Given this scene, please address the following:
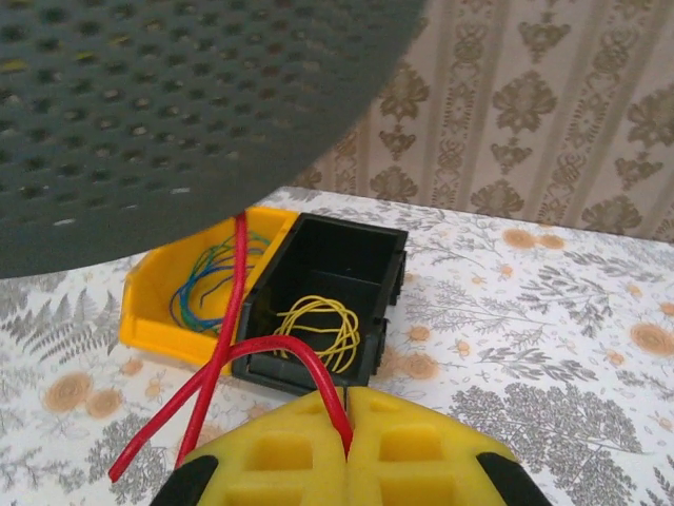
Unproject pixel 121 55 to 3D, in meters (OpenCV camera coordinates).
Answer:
(-0.034, -0.031, 0.063)

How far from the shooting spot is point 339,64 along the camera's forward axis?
87mm

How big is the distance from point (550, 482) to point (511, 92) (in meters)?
0.390

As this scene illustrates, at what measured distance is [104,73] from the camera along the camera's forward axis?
0.206ft

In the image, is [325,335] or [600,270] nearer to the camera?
[325,335]

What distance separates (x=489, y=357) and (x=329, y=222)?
21.1cm

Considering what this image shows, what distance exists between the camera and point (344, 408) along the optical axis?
0.263 feet

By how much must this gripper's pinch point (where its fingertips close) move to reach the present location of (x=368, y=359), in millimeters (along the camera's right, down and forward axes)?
(21, 50, 237)

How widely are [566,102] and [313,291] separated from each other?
35.2cm

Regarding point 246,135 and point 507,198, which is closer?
point 246,135

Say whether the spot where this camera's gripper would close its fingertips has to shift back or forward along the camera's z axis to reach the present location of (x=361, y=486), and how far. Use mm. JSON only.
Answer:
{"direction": "back", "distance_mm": 36}

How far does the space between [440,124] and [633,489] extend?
405 mm

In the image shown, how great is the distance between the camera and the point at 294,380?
0.347 m

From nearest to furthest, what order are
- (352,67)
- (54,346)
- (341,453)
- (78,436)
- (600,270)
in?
(341,453) → (352,67) → (78,436) → (54,346) → (600,270)

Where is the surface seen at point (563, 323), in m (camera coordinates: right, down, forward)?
(0.236, 0.074, 0.430)

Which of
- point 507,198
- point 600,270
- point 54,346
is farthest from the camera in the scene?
point 507,198

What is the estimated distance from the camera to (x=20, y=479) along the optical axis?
12.86 inches

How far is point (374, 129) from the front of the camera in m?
0.539

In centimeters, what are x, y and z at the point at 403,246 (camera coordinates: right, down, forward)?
(6.3, -0.7, 40.9)

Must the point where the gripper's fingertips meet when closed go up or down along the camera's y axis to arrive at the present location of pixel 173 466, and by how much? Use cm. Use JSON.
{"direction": "down", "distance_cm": 13.8}

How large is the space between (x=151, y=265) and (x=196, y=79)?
371 millimetres

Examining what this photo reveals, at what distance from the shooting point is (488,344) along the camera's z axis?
413 mm

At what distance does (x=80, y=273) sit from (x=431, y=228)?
44.7cm

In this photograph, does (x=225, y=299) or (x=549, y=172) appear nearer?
(x=225, y=299)

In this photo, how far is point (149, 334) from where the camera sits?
1.256ft

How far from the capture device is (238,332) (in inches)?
13.99

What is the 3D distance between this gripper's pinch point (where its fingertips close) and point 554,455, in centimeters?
32.1
